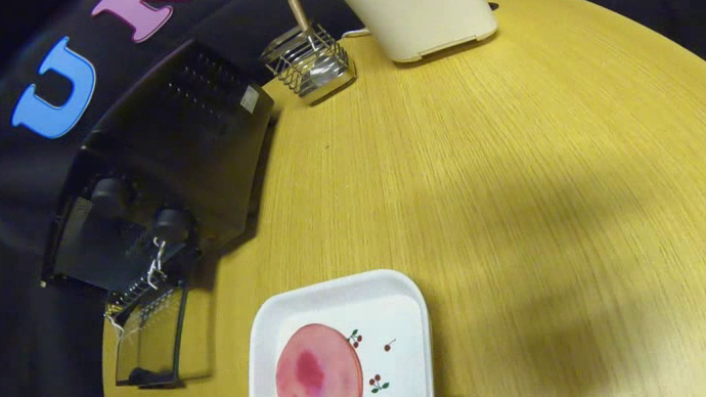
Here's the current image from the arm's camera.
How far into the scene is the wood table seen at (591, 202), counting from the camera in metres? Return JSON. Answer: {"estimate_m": 0.154}
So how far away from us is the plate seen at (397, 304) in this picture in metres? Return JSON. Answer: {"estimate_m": 0.180}
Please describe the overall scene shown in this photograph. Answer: A wooden table is seen from above at a tilted angle, with a black oven-like appliance on the left whose door is open. A white tray with small cherry designs and a round pink item on it sits near the bottom, while a metal wire holder and a cream-coloured object stand towards the top. Behind the table is a dark backdrop bearing large coloured letters.
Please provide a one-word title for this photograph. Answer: Tabletop
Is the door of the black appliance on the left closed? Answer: No, the door of the black appliance is open.
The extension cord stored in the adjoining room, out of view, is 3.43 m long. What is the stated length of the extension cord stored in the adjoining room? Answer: 3.43 m
